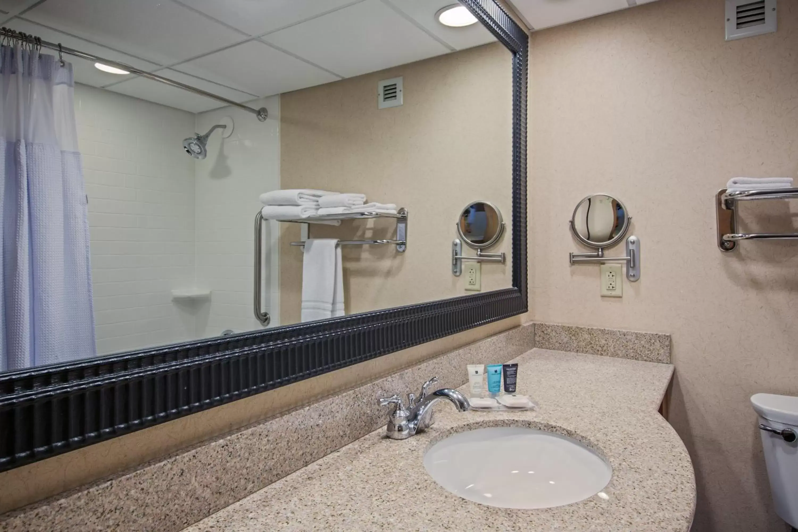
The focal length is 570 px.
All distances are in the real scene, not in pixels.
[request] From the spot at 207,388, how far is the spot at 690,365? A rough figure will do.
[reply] Approximately 154cm
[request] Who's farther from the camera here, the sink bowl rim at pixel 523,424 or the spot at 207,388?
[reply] The sink bowl rim at pixel 523,424
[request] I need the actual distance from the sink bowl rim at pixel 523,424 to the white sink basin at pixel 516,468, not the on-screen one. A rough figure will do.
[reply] Approximately 10cm
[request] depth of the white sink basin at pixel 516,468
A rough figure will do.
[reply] Approximately 128cm
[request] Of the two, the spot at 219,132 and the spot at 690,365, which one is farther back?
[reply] The spot at 690,365
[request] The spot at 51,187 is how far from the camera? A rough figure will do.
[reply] Approximately 75cm
